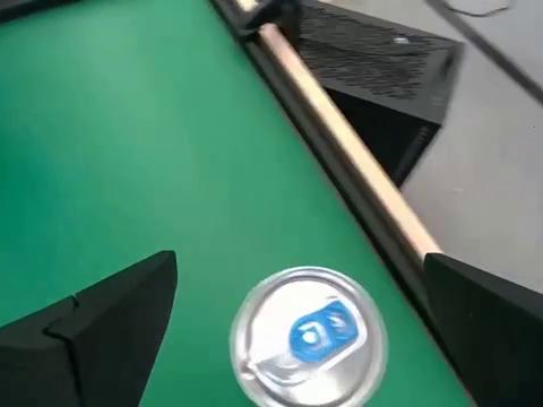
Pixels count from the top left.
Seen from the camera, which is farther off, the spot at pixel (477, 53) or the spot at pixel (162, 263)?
The spot at pixel (477, 53).

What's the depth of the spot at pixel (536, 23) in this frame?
1.672 m.

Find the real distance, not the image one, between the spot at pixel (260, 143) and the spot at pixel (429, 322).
0.192 m.

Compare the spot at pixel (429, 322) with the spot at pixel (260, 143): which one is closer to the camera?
The spot at pixel (429, 322).

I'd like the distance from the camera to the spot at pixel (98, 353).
0.066 m.

